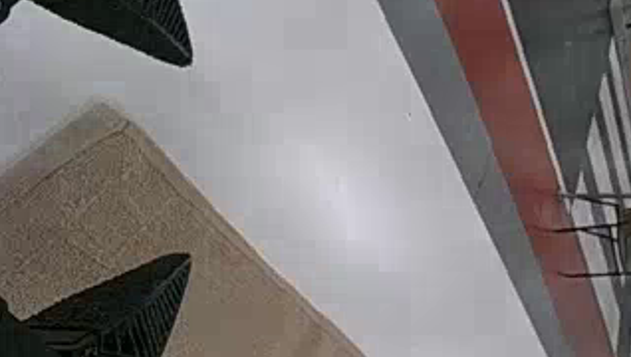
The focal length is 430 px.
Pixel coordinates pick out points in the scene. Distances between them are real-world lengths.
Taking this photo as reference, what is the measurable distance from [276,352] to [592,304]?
4.645m

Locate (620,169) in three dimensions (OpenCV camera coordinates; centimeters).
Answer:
(380.6, -10.5, 501.1)

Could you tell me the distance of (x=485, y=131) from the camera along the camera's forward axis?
2.428 meters

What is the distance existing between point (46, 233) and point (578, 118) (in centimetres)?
452.5

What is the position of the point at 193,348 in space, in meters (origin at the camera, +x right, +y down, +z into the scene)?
(-0.072, 0.102, 0.270)

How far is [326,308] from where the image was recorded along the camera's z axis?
345 millimetres

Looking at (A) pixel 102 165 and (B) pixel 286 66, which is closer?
(A) pixel 102 165

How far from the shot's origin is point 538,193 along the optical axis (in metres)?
3.026

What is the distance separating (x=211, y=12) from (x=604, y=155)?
5.322 metres

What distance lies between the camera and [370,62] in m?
0.392

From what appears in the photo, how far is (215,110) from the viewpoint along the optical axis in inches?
11.10

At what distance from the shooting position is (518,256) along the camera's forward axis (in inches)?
107.68

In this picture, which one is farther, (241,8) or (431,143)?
(431,143)

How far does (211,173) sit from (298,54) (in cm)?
11.9

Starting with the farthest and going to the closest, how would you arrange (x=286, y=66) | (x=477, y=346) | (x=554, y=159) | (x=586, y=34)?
(x=586, y=34) → (x=554, y=159) → (x=477, y=346) → (x=286, y=66)

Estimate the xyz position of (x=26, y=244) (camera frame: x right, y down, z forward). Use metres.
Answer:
(-0.134, 0.031, 0.214)

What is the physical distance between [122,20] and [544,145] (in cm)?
351.8

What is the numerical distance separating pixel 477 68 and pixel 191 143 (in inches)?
95.73

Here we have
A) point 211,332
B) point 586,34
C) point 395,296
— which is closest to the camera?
point 211,332

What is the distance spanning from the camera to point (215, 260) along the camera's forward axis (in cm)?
28.0

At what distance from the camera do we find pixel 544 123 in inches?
124.88

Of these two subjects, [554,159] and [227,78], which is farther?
[554,159]

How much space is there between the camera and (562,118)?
11.463 feet
